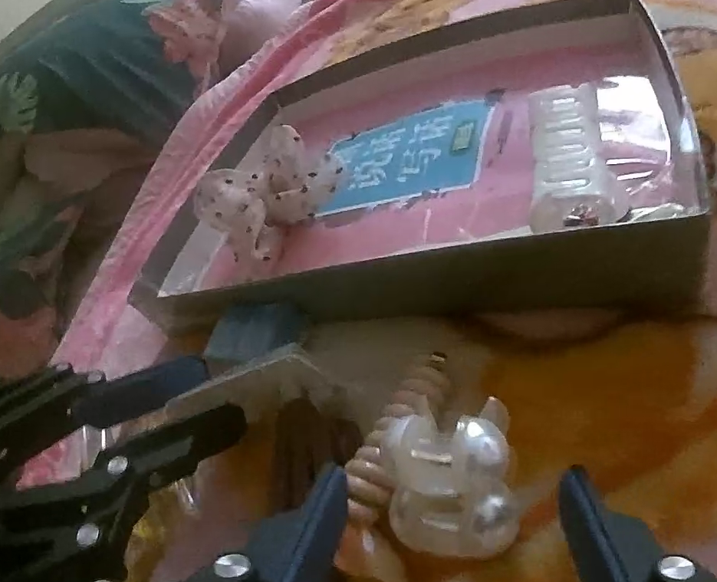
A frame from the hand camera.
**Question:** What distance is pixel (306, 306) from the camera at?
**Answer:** 0.200 m

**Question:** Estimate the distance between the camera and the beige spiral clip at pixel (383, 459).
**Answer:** 0.122 m

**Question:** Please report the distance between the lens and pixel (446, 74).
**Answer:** 0.315 m

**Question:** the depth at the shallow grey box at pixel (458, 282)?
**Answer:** 0.158 m

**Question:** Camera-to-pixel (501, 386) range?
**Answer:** 0.149 m

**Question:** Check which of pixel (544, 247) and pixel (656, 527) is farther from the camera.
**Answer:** Pixel (544, 247)

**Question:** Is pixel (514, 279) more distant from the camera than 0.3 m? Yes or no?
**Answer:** No

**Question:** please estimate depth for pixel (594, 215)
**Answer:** 0.128 m

